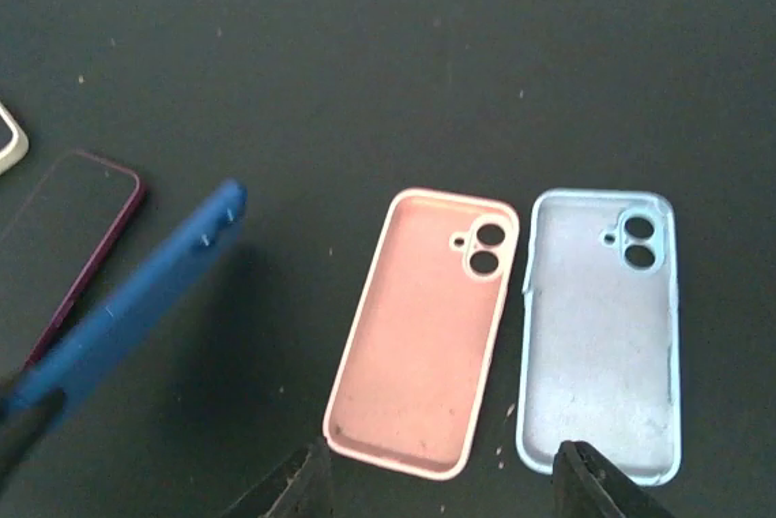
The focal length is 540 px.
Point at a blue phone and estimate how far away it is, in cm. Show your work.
Position in the image: (95, 345)
Edge pixels: (40, 400), (244, 205)
Apparent size = √((244 - 40)² + (400 - 205)²) = 282 px
True size ≈ 12.8 cm
Distance from the camera = focal length × true size / apparent size = 540 × 12.8 / 282 = 24.5 cm
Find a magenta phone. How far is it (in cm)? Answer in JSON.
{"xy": [56, 241], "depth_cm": 33.0}
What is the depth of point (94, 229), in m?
0.33
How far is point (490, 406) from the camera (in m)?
0.27
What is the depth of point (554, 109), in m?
0.33
